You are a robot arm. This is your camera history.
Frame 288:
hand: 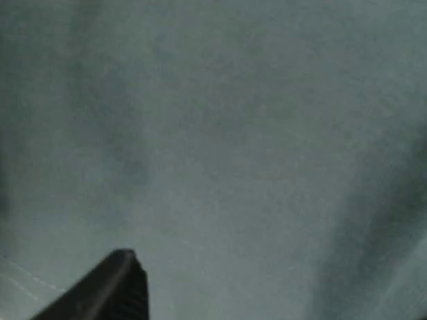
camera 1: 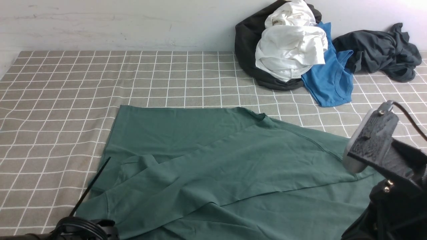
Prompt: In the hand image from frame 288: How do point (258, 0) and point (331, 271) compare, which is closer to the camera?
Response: Point (258, 0) is the nearer one.

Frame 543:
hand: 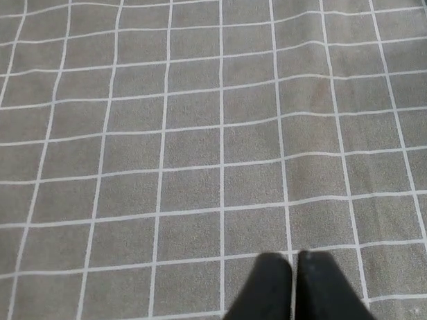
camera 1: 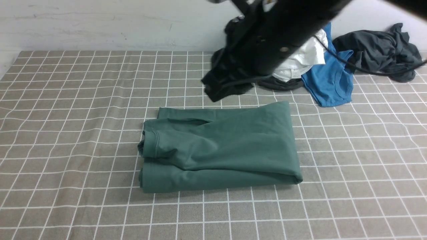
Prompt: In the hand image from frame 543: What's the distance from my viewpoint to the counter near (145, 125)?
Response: Roughly 0.508 metres from the viewpoint.

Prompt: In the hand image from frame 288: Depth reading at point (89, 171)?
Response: That's 0.151 metres.

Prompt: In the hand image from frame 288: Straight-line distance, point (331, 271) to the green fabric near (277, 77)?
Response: Around 0.046 metres, point to point.

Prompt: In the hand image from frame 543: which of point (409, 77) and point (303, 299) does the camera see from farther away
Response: point (409, 77)

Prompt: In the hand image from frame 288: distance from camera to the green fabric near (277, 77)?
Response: Depth: 0.119 metres.

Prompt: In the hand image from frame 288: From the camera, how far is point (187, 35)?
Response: It's 0.122 metres away.

